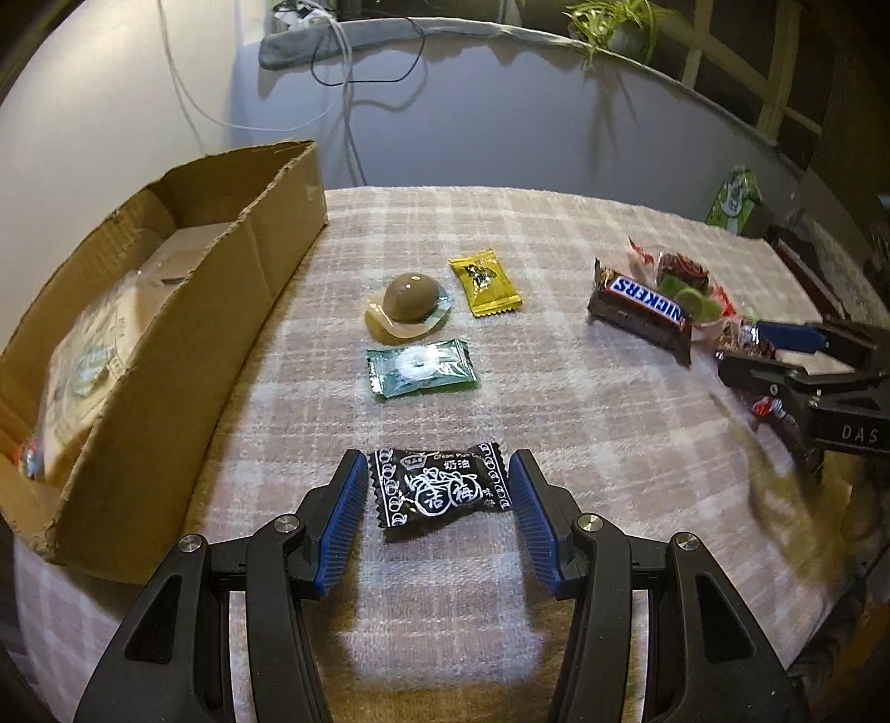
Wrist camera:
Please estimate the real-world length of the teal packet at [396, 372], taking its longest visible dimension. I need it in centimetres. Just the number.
4.5

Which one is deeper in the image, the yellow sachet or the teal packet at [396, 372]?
yellow sachet

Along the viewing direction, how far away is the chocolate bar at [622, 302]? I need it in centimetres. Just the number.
16.3

